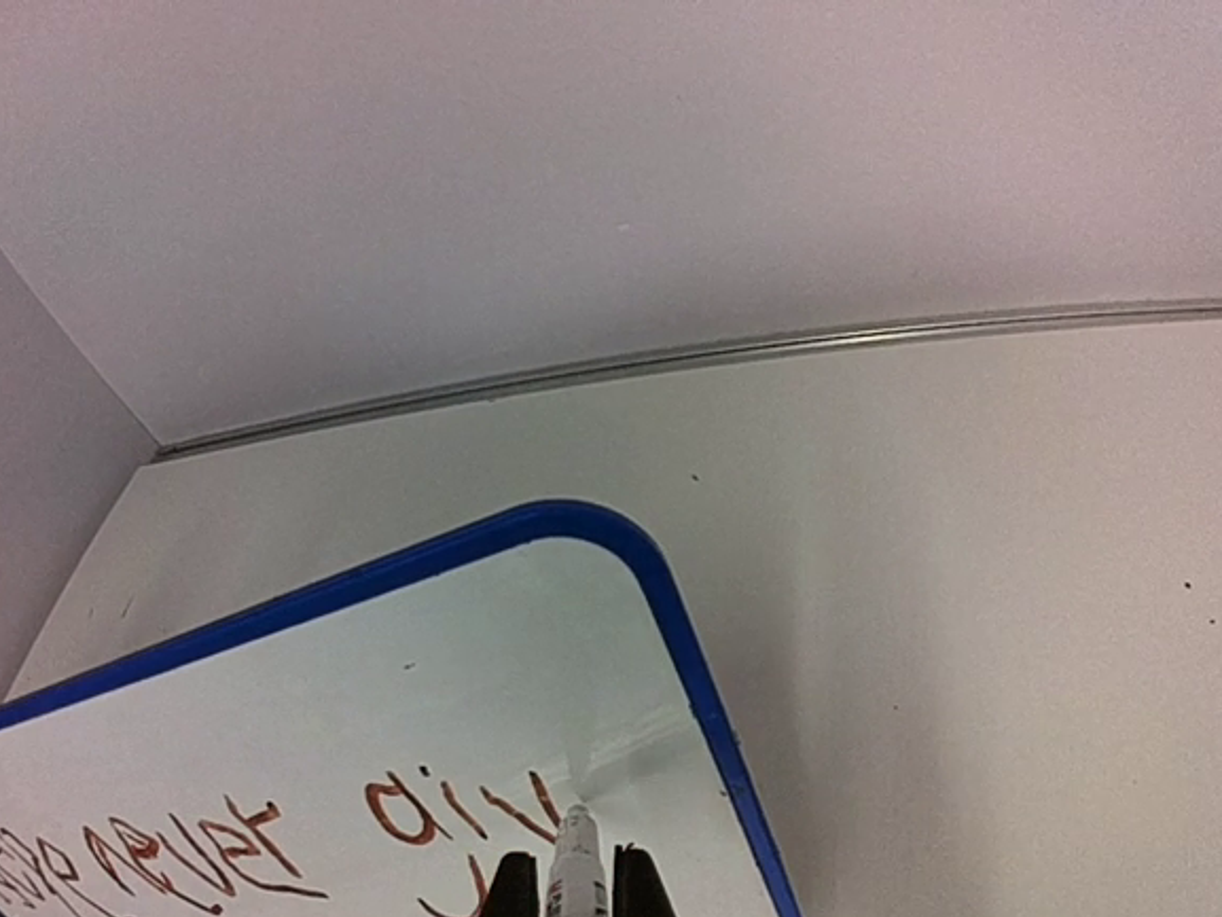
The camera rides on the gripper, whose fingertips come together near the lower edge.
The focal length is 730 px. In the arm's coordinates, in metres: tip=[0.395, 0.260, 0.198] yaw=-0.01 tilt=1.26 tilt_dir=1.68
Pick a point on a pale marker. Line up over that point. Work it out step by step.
Pale marker: at (574, 875)
Going straight down, the gripper lands at: (596, 875)
Gap right in the picture ~ 0.001 m
Gap up in the picture ~ -0.003 m
Picture right, in the arm's axes = (cos(yaw), sin(yaw)) = (cos(-0.01), sin(-0.01)) = (1.000, -0.010)
Picture up, in the arm's axes = (-sin(yaw), cos(yaw)) = (0.010, 1.000)
Move = gap right * picture right + gap up * picture up = 0.001 * (1.000, -0.010) + (-0.003) * (0.010, 1.000) = (0.001, -0.003) m
Goal = tip + move = (0.395, 0.260) + (0.001, -0.003) = (0.396, 0.257) m
Length of the move = sqrt(0.001**2 + (-0.003)**2) = 0.003 m
Lined up before moving (within 0.02 m)? 0.003 < 0.02, so yes
